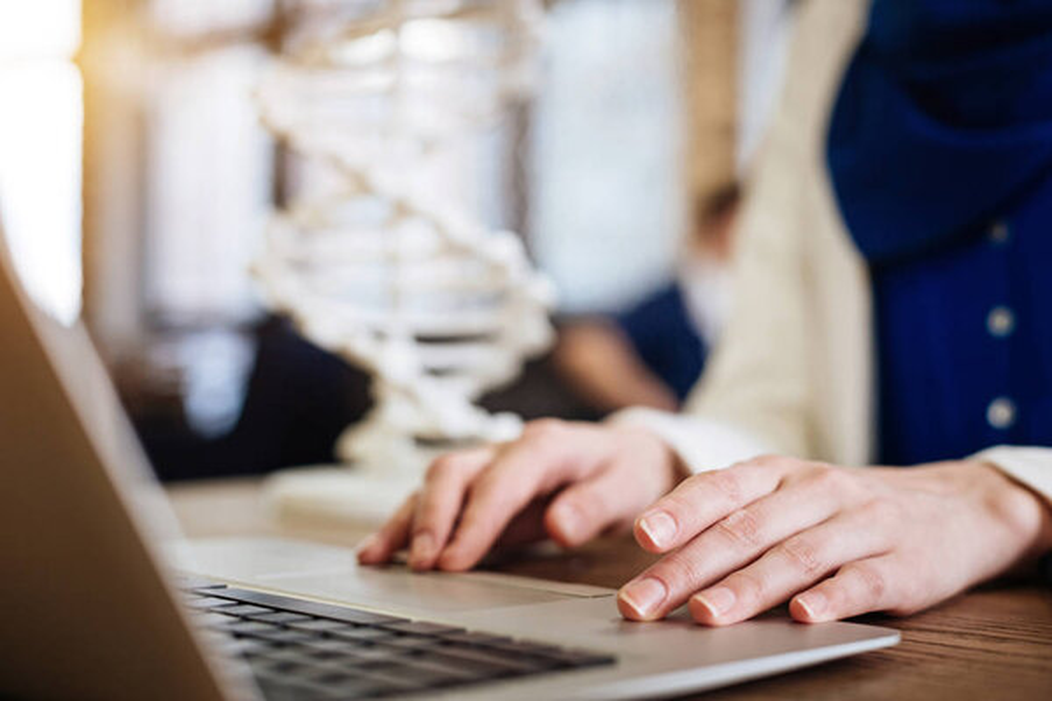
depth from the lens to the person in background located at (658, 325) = 428.8 cm
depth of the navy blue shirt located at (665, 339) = 424.9 cm
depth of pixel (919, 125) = 120.5 cm
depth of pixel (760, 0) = 429.5 cm
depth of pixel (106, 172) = 573.7 cm
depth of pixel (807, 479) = 81.5 cm
